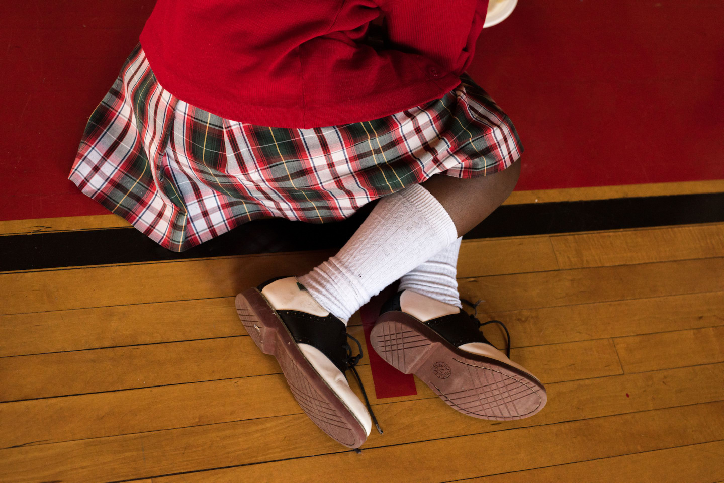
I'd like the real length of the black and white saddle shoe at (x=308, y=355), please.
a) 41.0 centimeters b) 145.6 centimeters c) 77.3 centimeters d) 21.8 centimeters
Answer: d)
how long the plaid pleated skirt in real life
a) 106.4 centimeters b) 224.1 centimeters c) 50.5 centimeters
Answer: c)
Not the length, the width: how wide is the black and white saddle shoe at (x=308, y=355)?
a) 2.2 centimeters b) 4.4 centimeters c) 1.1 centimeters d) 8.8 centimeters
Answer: d)
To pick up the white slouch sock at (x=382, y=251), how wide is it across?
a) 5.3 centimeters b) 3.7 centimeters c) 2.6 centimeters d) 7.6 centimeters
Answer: d)
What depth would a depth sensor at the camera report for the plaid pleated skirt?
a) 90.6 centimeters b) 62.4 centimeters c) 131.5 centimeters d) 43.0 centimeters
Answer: b)
